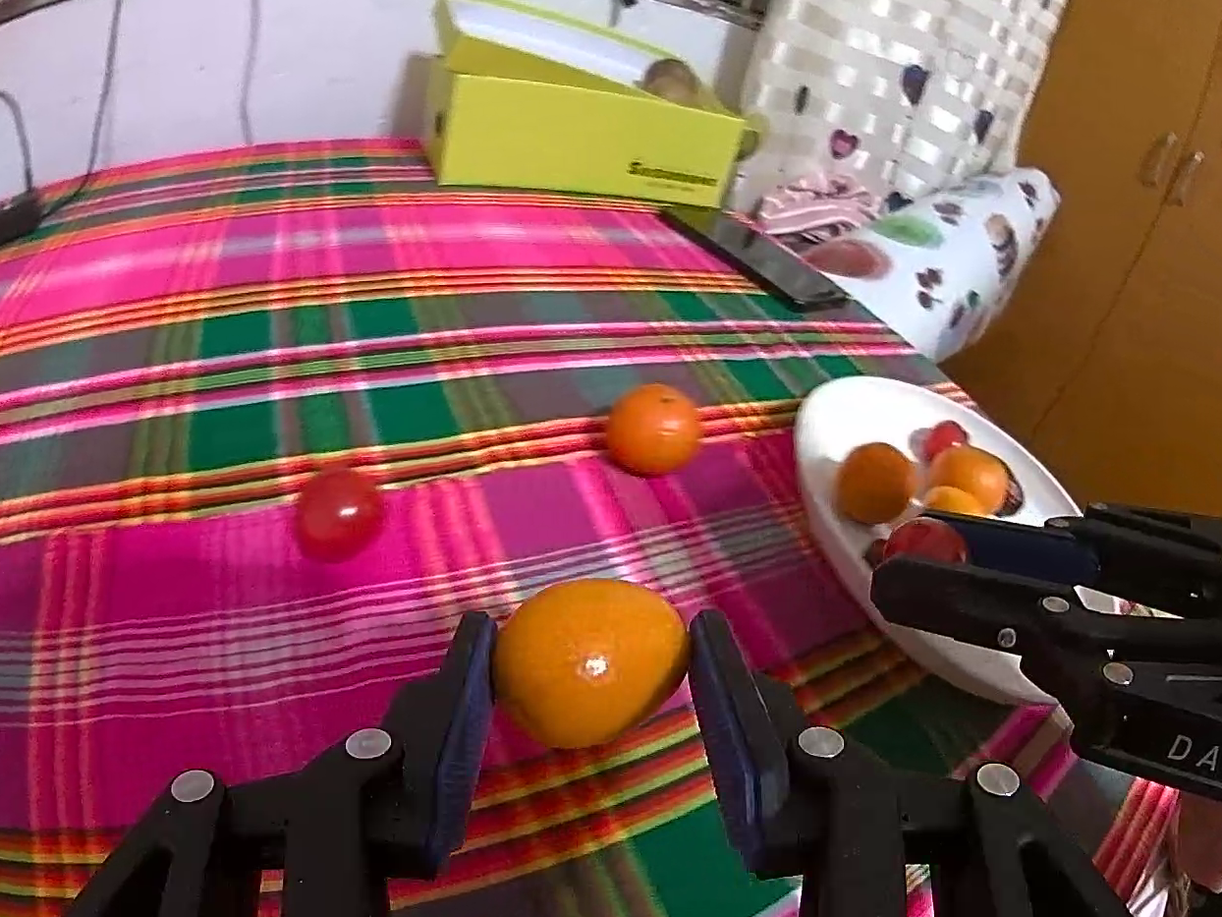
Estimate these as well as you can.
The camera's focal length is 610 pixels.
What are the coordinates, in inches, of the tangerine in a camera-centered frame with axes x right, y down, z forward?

0.9, -0.6, 8.8

